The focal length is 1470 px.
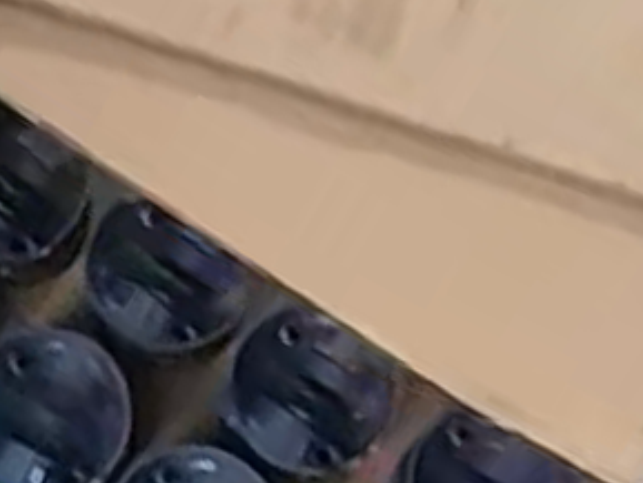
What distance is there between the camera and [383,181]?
0.371 metres

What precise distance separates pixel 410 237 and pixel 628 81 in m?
0.069

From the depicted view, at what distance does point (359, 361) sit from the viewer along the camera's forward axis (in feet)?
2.530

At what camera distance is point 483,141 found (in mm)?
372

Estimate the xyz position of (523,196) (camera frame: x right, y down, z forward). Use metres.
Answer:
(0.049, -0.011, 0.374)

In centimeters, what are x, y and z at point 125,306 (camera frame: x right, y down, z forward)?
(-10.2, 3.3, 75.8)

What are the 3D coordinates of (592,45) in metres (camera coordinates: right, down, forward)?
(0.067, -0.049, 0.386)

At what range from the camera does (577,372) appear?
36.1 cm

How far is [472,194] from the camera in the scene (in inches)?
14.66

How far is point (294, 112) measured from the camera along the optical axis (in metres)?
0.372

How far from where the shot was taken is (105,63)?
1.210 feet

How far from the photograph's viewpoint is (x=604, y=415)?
358mm

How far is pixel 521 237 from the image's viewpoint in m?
0.371
